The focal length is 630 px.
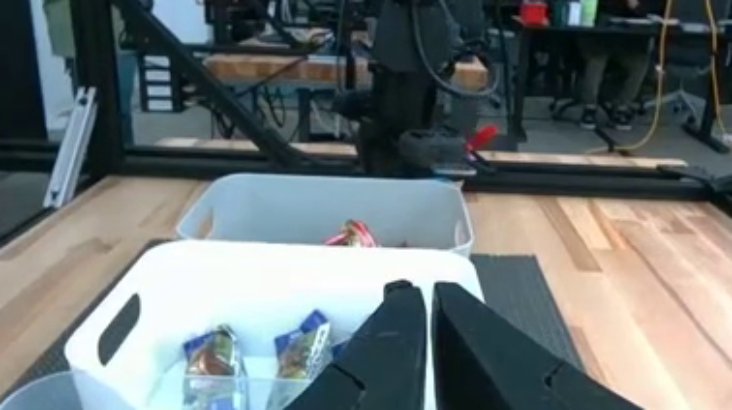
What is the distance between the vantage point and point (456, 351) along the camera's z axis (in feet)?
0.28

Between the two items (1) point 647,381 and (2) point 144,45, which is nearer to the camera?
(1) point 647,381

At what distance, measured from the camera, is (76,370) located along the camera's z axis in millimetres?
273

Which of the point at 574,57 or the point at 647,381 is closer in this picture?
the point at 647,381

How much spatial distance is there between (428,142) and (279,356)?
24.6cm

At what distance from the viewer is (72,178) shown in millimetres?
697

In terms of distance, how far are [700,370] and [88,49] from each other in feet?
2.23

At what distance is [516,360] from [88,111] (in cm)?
74.3

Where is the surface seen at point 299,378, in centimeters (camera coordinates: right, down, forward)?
(-3.7, 9.8, 35.6)

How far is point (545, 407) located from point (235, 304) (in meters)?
0.35

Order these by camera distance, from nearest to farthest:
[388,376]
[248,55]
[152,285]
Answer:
[388,376] < [152,285] < [248,55]

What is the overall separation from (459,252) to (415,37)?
0.20 meters

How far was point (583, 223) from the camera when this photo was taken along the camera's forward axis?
2.166ft

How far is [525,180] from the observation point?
75.3cm

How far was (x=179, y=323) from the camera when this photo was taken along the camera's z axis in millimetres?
395

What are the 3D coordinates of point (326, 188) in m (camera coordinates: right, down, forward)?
(-0.032, -0.013, 0.518)

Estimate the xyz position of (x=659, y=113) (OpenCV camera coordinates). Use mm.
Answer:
(2108, -659, 4464)

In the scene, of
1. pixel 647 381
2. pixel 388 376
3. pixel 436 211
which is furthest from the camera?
pixel 436 211

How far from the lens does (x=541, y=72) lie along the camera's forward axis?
427.5 centimetres

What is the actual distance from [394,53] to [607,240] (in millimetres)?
285

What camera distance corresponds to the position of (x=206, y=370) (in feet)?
1.21

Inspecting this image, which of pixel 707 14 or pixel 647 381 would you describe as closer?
pixel 647 381

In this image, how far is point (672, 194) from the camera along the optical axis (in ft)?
2.41
